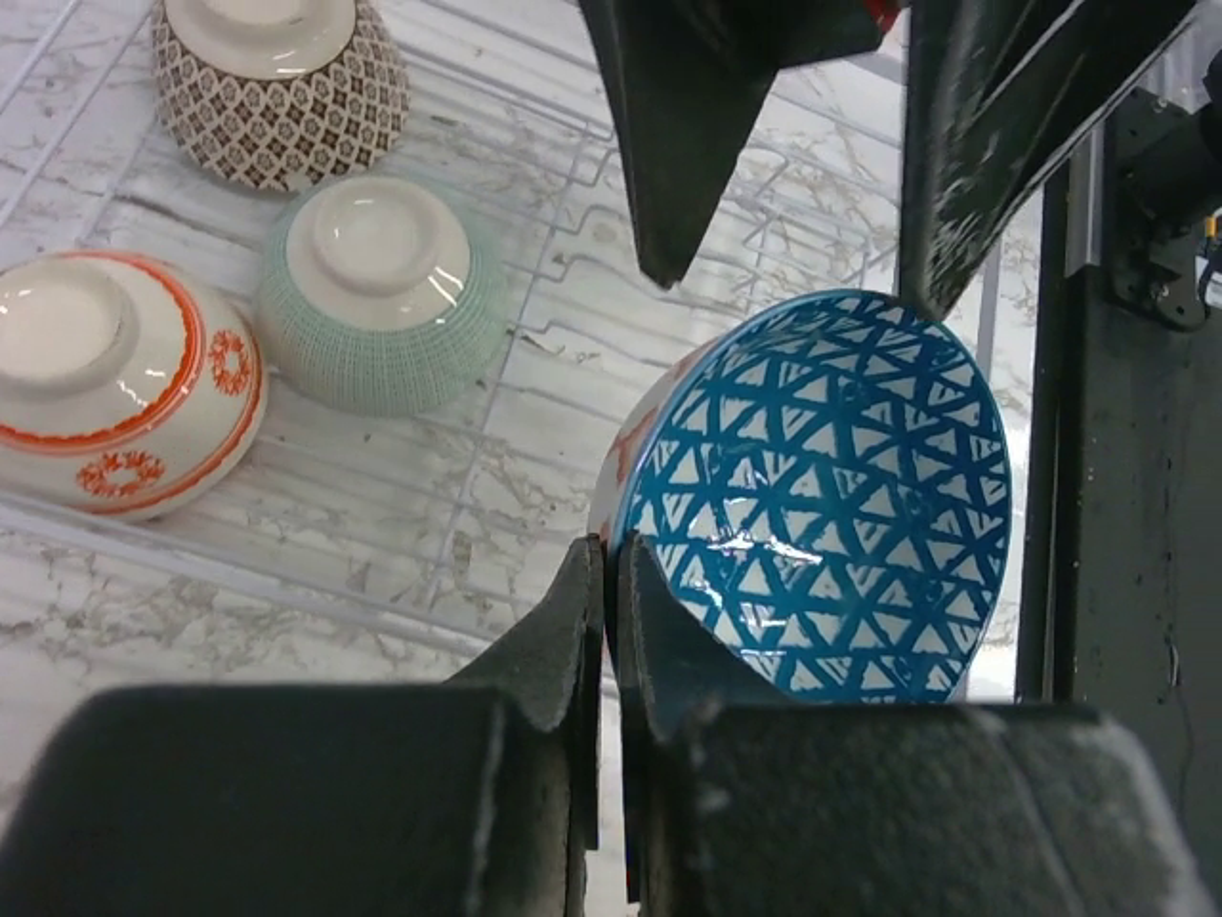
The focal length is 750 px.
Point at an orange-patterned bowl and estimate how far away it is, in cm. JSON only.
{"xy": [134, 381], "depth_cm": 26.3}
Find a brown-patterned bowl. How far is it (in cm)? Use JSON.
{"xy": [281, 94], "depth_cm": 31.1}
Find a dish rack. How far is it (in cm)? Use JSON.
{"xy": [422, 530], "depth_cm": 34.1}
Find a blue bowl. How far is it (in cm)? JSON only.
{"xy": [816, 491], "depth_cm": 21.6}
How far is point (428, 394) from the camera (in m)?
0.322
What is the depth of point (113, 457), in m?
0.265
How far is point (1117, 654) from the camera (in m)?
0.416
